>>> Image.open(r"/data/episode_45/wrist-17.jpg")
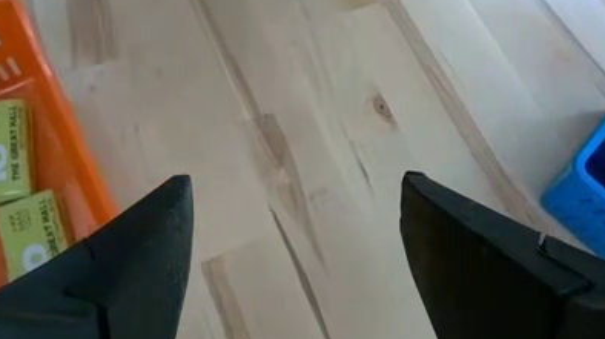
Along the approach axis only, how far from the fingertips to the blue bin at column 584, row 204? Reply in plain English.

About 113 millimeters, forward only.

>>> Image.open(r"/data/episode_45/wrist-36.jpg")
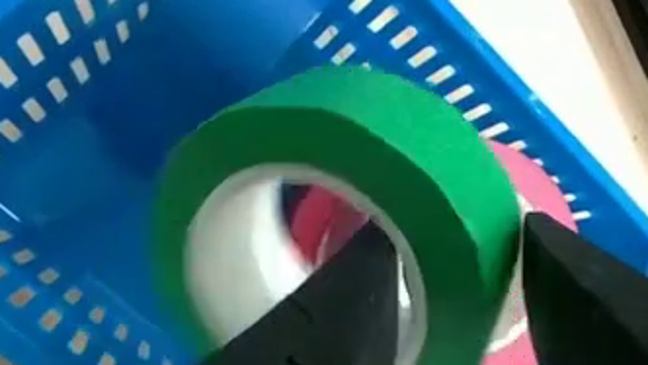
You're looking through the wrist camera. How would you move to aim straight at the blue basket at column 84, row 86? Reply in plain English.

93 millimeters left and 14 millimeters up in the gripper's own frame.

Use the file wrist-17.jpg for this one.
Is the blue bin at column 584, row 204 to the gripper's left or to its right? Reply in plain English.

I'm going with right.

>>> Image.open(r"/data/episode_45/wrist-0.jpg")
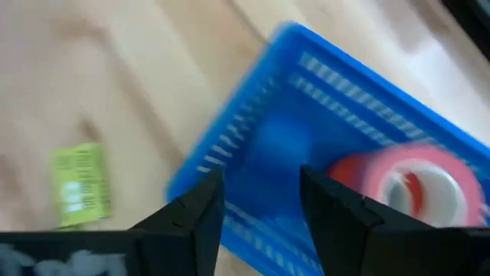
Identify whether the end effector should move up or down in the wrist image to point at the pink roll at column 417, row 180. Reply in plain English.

Looks like down.

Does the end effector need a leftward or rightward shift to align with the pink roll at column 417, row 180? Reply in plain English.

Right, as far as I can tell.

